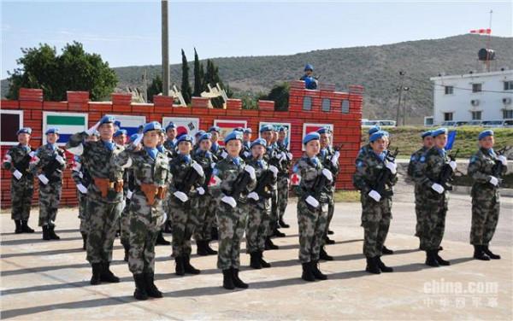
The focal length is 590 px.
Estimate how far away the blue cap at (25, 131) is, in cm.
1112.5
